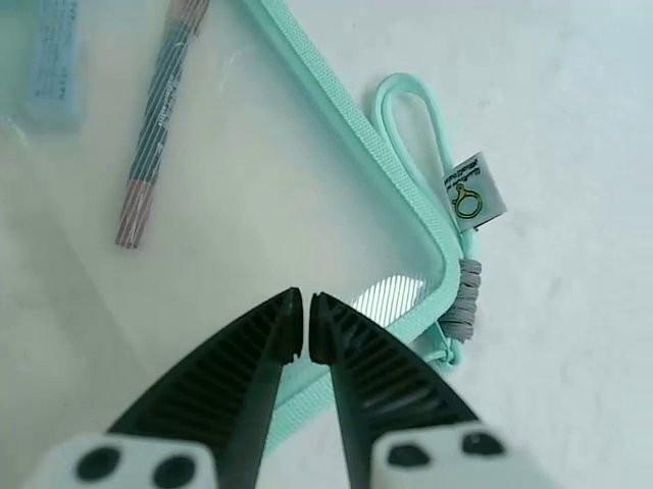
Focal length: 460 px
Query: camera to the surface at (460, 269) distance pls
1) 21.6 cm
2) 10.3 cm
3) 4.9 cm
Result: 1) 21.6 cm
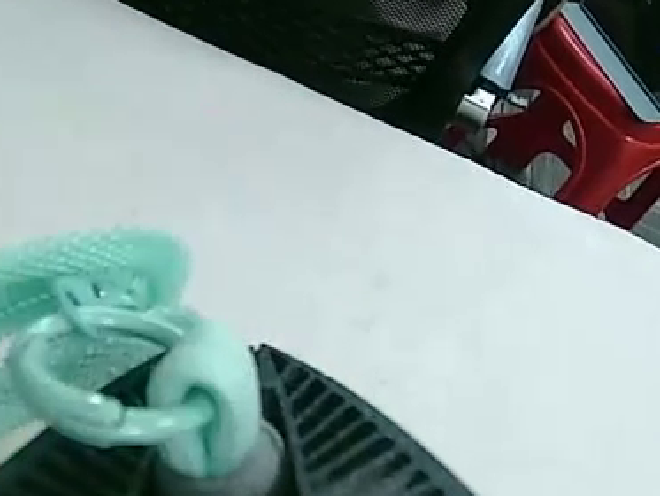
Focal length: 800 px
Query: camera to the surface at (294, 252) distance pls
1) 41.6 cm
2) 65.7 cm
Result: 1) 41.6 cm
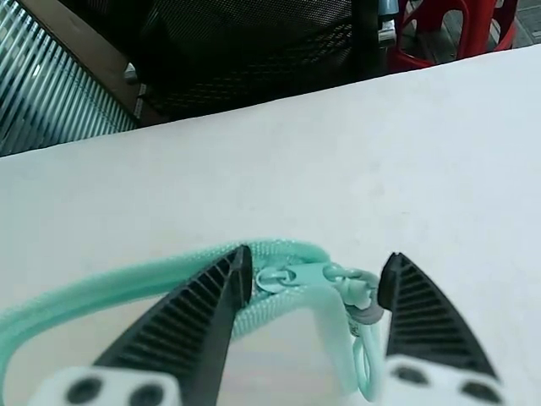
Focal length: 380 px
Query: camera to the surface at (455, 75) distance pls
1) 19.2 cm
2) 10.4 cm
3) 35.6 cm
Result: 3) 35.6 cm
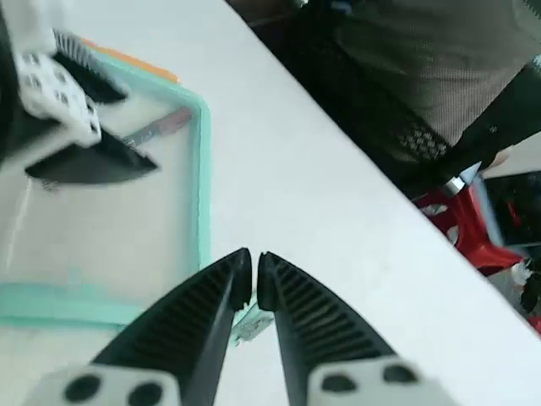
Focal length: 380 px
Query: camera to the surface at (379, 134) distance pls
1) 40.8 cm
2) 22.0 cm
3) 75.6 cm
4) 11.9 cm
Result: 3) 75.6 cm
